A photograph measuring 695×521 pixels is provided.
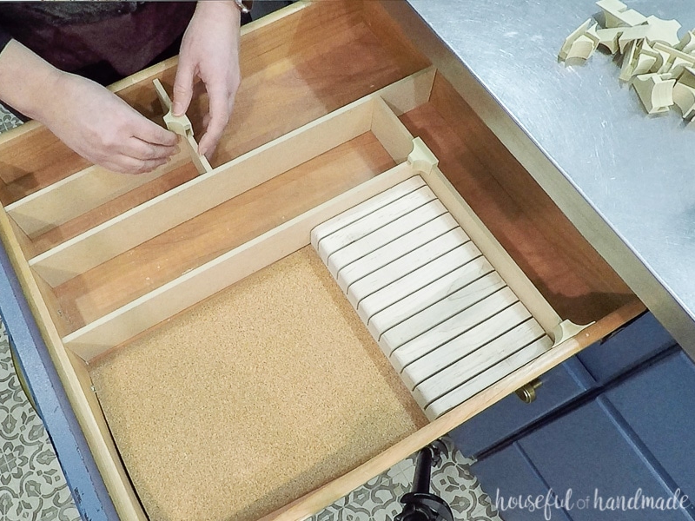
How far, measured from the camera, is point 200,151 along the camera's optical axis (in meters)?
0.73

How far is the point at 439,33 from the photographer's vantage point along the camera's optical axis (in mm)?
556

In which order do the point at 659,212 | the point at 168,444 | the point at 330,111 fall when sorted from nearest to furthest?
1. the point at 659,212
2. the point at 168,444
3. the point at 330,111

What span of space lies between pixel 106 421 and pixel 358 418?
30 cm

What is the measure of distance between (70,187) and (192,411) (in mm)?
329

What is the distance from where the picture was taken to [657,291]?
466 mm

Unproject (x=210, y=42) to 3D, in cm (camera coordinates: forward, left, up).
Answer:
(70, 17, 27)

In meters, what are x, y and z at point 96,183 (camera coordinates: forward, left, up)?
(0.75, 0.33, 0.10)

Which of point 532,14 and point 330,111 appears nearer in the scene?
point 532,14

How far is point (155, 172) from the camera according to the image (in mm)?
788

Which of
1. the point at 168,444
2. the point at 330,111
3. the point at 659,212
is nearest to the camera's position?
the point at 659,212

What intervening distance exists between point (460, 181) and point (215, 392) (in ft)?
1.43

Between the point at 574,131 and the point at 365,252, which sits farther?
the point at 365,252

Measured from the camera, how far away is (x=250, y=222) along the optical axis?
78cm

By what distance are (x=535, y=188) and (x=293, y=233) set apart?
0.33 meters

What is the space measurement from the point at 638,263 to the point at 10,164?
2.47 ft

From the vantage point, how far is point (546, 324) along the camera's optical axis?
68cm

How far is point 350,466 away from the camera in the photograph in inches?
26.1

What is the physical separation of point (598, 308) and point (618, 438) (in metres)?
0.16

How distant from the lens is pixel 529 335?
686 millimetres

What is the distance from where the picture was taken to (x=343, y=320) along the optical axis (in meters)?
0.74

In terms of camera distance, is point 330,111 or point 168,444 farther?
point 330,111

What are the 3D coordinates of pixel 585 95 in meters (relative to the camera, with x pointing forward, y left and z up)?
(0.53, -0.22, 0.15)
